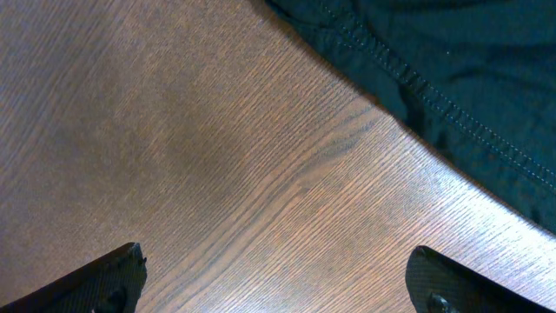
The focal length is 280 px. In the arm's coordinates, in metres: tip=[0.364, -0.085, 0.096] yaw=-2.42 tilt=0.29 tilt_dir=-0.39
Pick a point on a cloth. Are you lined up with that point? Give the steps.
Cloth: pixel (453, 59)
Going straight down, the gripper lands at: (295, 179)
Offset right in the picture ~ 0.096 m
Offset up in the picture ~ 0.080 m
Picture right, in the arm's axes = (cos(yaw), sin(yaw)) = (cos(-2.42), sin(-2.42)) = (-0.751, -0.661)
Picture up, in the arm's axes = (-sin(yaw), cos(yaw)) = (0.661, -0.751)
Move = offset right * picture right + offset up * picture up = 0.096 * (-0.751, -0.661) + 0.080 * (0.661, -0.751) = (-0.019, -0.124) m
Goal = tip + move = (0.364, -0.085) + (-0.019, -0.124) = (0.345, -0.209) m
Distance to move = sqrt((-0.019)**2 + (-0.124)**2) = 0.125 m
Lined up (within 0.02 m)? 0.125 >= 0.02, so no
